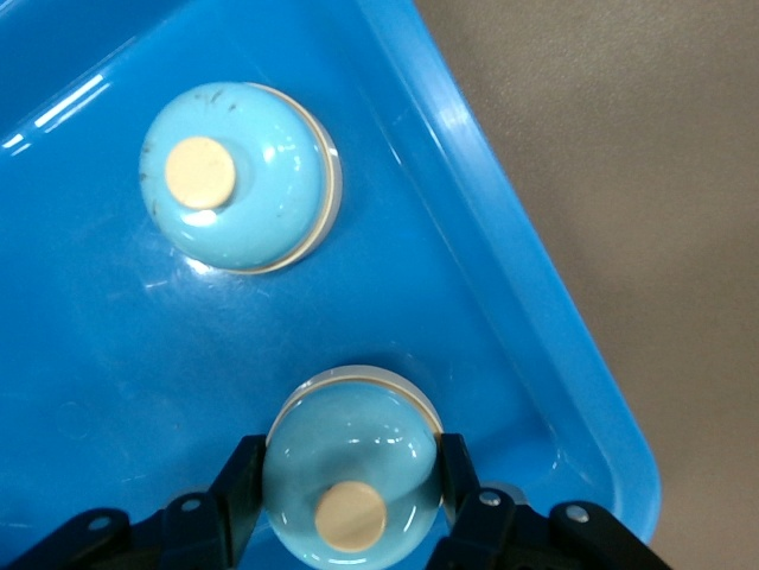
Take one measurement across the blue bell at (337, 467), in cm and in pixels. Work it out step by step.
Real size ≈ 5.2 cm
Edge pixels: (263, 467), (437, 467)
Apparent size = 437 - 263 = 174 px
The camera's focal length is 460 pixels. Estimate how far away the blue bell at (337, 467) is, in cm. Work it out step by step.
Distance = focal length × real size / apparent size = 460 × 5.2 / 174 = 13.7 cm
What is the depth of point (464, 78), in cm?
15.8
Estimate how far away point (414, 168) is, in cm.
16.0
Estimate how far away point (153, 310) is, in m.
0.181
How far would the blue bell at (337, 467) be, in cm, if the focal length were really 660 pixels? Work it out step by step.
Distance = focal length × real size / apparent size = 660 × 5.2 / 174 = 19.7 cm
